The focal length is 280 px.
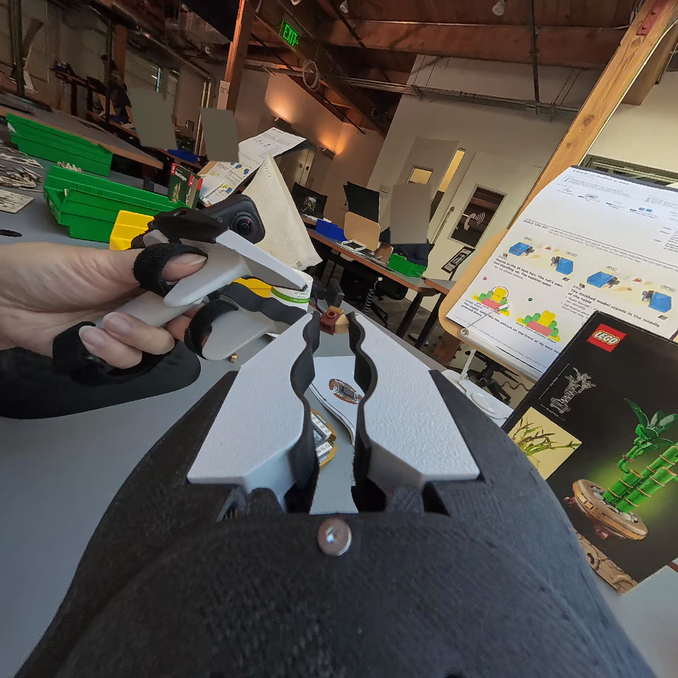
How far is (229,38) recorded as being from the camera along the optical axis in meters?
4.07

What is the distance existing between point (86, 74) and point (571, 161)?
715.7 centimetres

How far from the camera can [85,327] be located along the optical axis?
169mm

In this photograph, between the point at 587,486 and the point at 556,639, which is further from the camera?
the point at 587,486

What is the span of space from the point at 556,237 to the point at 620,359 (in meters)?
0.28

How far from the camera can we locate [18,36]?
4.887ft

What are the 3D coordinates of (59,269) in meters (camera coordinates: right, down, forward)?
(-0.162, -0.040, 0.165)

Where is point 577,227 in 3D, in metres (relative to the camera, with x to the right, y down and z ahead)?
(0.416, -0.194, 0.497)

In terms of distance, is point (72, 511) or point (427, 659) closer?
point (427, 659)

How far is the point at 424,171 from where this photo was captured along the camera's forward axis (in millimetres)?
4661

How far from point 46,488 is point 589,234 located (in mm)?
760

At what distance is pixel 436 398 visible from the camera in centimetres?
8.4

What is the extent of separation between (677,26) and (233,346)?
12.608 feet

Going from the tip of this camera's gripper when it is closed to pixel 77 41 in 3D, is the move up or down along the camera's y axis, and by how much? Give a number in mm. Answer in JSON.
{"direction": "up", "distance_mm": 4769}

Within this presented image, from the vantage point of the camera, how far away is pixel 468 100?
411.3 centimetres

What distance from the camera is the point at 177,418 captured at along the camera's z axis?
0.31 meters

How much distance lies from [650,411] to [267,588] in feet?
1.43

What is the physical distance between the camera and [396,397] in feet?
0.28

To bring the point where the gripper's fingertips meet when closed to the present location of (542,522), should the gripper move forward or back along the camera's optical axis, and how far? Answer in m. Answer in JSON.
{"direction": "back", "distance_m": 0.097}

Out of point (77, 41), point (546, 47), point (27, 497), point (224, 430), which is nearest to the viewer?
point (224, 430)

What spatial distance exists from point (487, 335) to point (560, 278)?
0.498 feet

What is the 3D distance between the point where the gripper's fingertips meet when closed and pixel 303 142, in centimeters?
118.7

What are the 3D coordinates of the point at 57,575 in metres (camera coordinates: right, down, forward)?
(-0.174, 0.147, 0.176)

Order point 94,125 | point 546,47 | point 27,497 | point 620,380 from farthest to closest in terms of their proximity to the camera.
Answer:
point 546,47 → point 94,125 → point 620,380 → point 27,497

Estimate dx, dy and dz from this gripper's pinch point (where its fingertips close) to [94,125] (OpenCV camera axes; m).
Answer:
(-1.674, -1.450, 1.794)

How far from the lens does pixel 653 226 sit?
1.496ft
